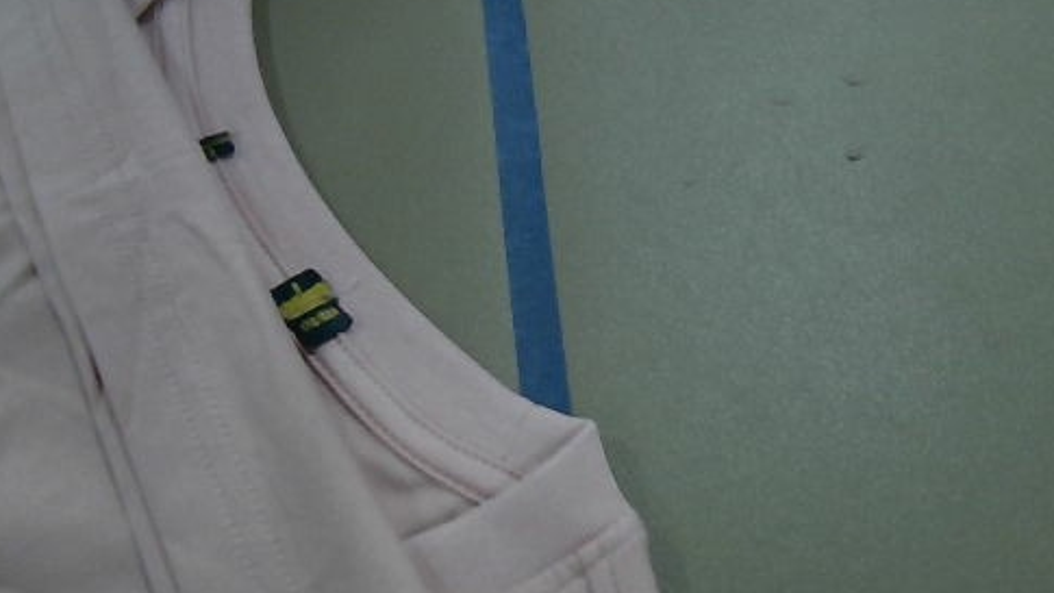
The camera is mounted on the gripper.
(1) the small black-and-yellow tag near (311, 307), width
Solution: 1.2 centimetres
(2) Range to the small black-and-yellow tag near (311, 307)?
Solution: 21.3 centimetres
